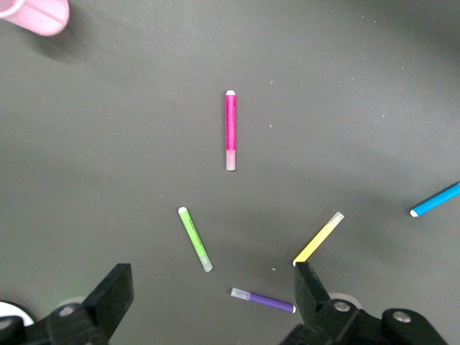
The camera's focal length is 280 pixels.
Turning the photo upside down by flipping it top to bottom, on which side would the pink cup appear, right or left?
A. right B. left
B
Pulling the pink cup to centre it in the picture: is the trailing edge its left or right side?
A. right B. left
B
